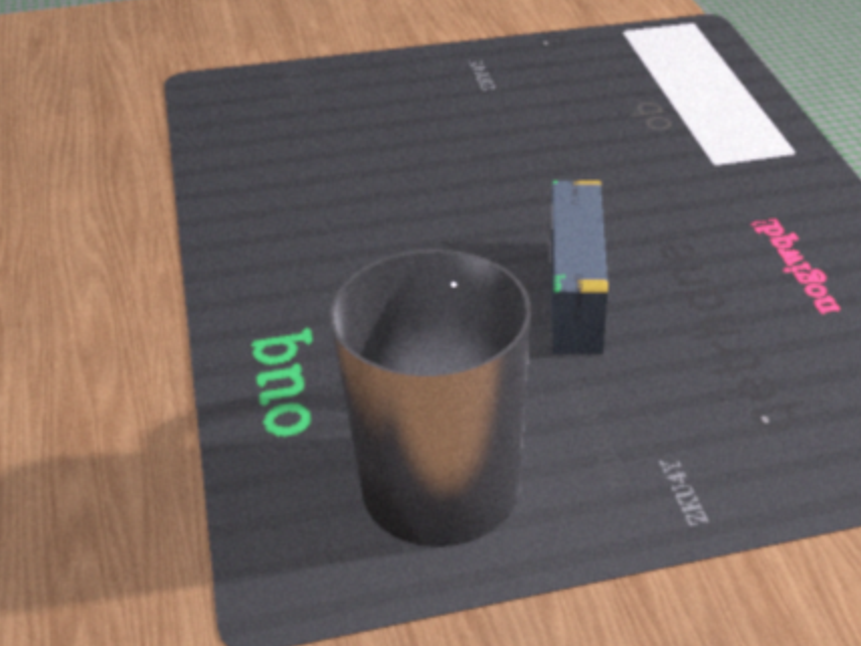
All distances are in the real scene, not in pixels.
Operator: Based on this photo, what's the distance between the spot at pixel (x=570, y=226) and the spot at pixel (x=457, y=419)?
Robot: around 7.0 inches
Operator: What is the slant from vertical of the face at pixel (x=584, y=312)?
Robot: around 0 deg
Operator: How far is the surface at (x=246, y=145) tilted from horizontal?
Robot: around 0 deg
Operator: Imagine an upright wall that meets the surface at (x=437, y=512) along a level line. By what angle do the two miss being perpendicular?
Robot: around 88 deg
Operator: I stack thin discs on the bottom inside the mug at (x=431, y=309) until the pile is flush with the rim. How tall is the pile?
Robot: around 3.7 inches
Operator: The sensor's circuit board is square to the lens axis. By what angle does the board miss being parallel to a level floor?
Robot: around 50 deg
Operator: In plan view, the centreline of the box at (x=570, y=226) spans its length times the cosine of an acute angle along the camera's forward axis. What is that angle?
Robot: around 6 deg
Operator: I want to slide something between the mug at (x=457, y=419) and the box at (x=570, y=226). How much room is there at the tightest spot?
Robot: around 1.6 inches
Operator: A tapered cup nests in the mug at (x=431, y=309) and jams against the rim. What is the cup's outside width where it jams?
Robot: around 2.8 inches
